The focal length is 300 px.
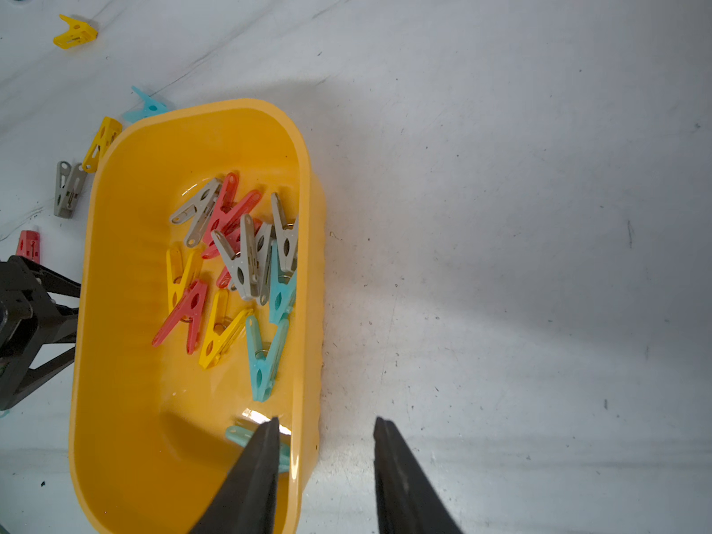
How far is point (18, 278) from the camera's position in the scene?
0.521 ft

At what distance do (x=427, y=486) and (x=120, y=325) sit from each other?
23.5 cm

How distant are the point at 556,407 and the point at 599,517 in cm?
5.2

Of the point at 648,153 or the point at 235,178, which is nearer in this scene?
the point at 648,153

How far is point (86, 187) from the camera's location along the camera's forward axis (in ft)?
0.933

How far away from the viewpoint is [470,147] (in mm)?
201

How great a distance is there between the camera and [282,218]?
0.216 m

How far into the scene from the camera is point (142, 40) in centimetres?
28.4

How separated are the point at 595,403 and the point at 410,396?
0.097 m

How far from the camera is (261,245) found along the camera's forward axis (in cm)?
21.6

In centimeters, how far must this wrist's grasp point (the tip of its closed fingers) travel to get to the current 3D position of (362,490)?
13.4

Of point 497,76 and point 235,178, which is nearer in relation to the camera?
point 497,76

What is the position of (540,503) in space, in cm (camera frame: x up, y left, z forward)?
(-12.2, -10.0, 17.5)

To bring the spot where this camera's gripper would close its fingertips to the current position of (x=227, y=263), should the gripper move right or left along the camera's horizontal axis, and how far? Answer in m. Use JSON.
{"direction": "left", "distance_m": 0.083}

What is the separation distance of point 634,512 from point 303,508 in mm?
186

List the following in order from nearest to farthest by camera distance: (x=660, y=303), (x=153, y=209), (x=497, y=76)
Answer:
1. (x=660, y=303)
2. (x=497, y=76)
3. (x=153, y=209)

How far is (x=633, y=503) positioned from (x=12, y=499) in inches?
20.23

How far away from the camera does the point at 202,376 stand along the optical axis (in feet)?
0.750

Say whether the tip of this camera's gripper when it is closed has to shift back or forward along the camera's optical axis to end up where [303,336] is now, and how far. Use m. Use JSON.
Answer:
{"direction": "forward", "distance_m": 0.052}

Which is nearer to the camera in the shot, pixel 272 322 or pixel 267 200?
pixel 272 322

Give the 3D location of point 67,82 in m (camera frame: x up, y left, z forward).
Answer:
(0.194, 0.326, 0.307)

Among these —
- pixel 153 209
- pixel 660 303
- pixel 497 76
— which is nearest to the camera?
pixel 660 303

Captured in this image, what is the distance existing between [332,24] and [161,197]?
18.7 cm

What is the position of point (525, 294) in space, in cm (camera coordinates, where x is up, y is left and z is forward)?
(-1.5, -9.8, 18.6)

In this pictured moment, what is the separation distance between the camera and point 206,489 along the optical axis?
20.2cm

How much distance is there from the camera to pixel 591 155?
0.186m

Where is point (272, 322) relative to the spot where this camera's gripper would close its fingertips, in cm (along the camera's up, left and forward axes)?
(1.4, 5.1, 11.2)
